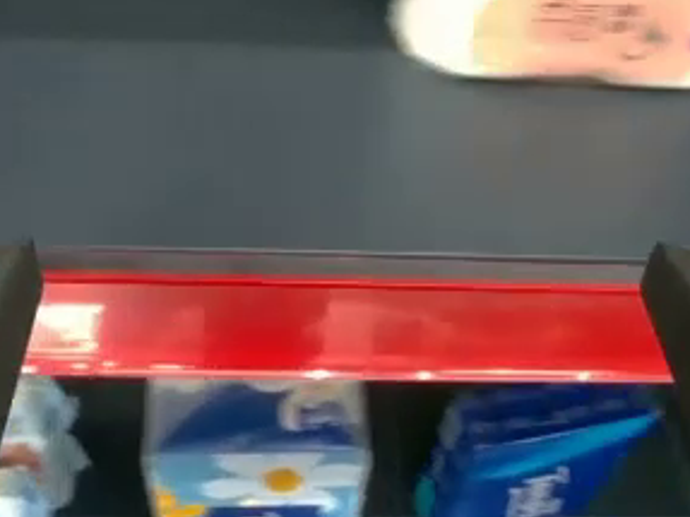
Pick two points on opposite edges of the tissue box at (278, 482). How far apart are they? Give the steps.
Physical size: about 13.8 cm
Opposite edges: (147, 482), (364, 482)
Size in pixels = 364 - 147 = 217 px
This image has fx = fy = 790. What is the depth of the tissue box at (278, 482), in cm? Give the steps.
Distance from the camera = focal length * physical size / size in pixels = 790 * 13.8 / 217 = 50.2 cm
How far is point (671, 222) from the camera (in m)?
0.314
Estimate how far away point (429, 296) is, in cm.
28.8
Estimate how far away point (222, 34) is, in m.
0.386
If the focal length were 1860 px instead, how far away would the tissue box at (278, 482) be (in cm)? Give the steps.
Distance from the camera = focal length * physical size / size in pixels = 1860 * 13.8 / 217 = 118.3 cm
